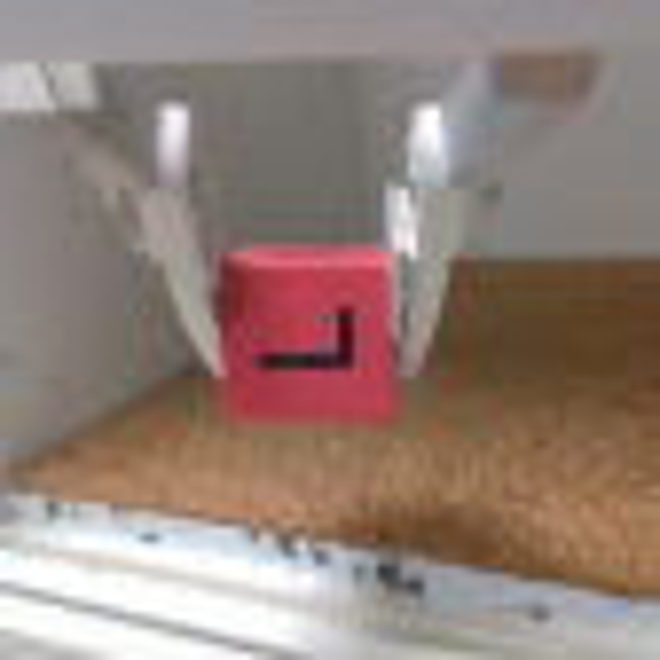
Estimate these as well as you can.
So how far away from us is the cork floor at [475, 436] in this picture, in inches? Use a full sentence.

The cork floor at [475, 436] appears at a camera distance of 10.5 inches.

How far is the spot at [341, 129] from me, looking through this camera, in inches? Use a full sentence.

The distance from the camera to the spot at [341, 129] is 18.9 inches.

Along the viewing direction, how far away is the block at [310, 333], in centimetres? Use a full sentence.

The depth of the block at [310, 333] is 18.0 centimetres.

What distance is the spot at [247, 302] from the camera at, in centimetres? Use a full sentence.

Looking through the camera, the spot at [247, 302] is about 17.7 centimetres away.

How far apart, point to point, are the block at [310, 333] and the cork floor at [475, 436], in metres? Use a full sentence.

The direct distance between the block at [310, 333] and the cork floor at [475, 436] works out to 0.106 metres.

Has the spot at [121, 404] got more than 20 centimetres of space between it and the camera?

Yes

